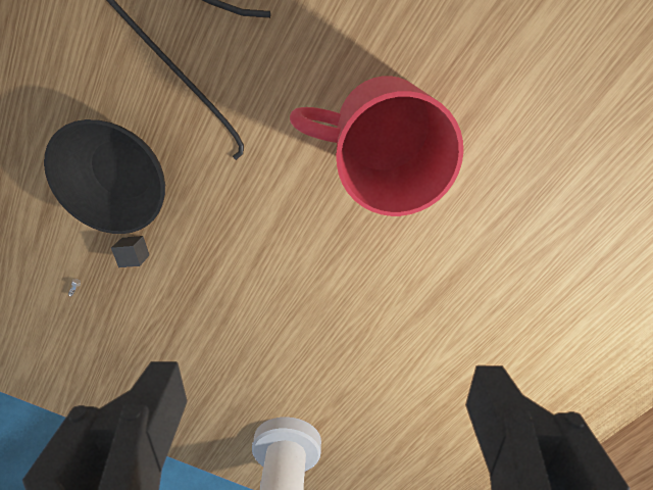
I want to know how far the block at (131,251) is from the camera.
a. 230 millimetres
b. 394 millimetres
b
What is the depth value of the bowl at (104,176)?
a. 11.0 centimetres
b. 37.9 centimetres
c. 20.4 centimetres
b
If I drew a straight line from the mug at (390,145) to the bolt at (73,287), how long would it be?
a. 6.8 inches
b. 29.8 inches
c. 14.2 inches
c
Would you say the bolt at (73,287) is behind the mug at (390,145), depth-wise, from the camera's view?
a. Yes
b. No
a
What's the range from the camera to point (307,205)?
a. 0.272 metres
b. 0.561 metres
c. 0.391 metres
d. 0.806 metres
c
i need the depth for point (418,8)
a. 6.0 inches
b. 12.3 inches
b
